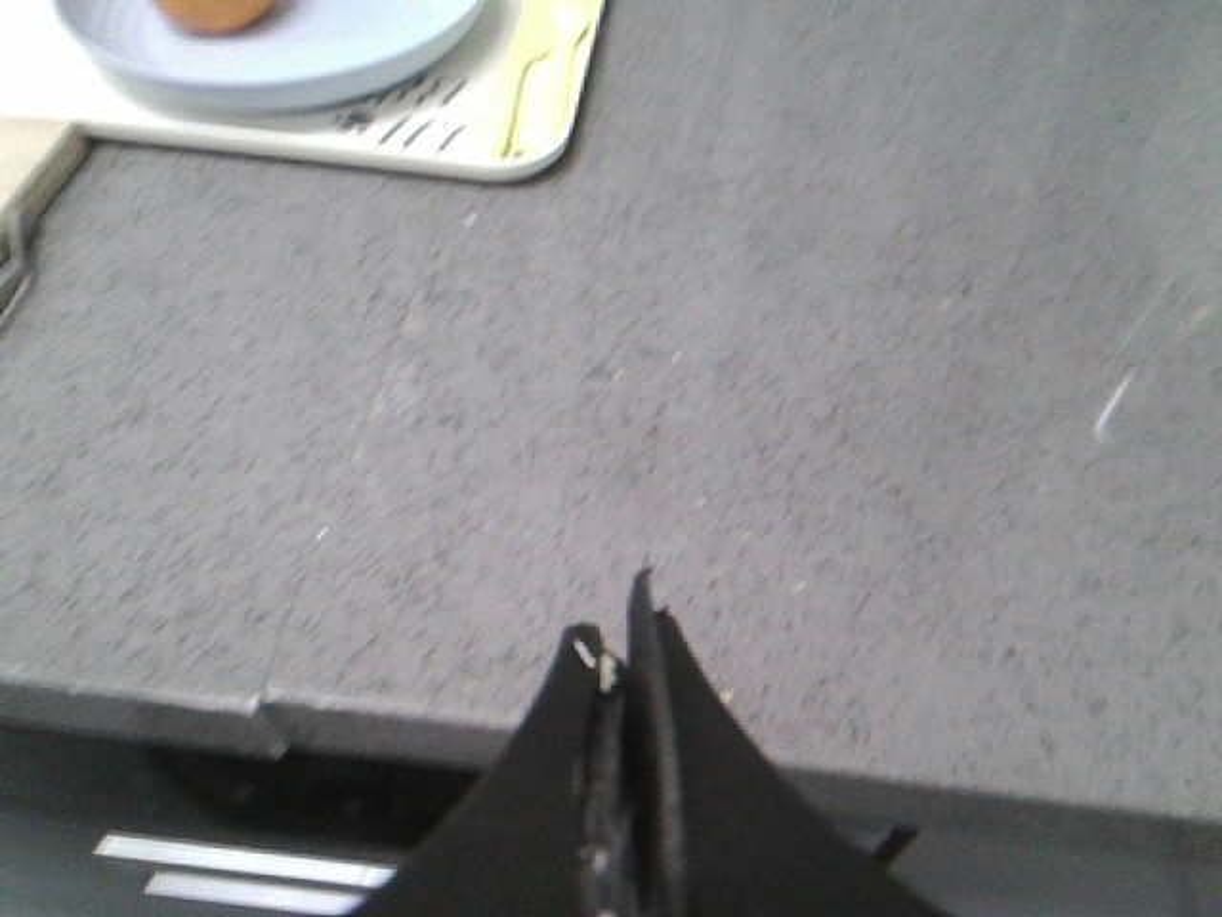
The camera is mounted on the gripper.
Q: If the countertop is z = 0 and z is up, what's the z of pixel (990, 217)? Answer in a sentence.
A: Its height is 0.0 cm.
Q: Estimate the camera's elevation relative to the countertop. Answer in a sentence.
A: The camera is at 27.7 cm.
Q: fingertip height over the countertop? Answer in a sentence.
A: The drop is 16.7 cm.
